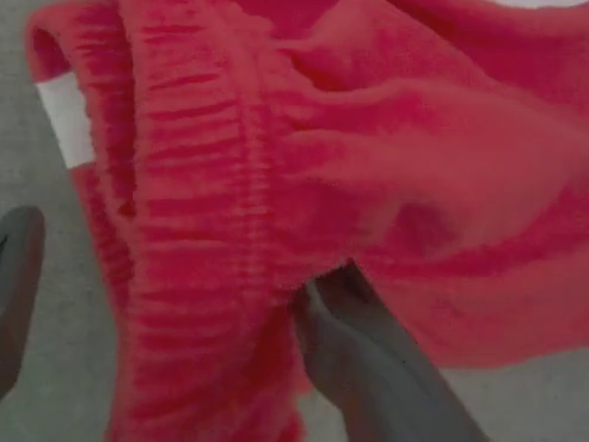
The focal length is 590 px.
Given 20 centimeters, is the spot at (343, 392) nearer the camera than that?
yes
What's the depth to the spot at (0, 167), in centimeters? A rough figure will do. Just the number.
12
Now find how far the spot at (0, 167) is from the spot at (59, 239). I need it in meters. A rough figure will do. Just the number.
0.02
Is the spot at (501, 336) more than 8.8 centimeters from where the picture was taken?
yes
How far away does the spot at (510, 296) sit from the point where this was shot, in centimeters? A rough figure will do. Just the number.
19
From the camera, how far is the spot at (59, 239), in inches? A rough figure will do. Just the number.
5
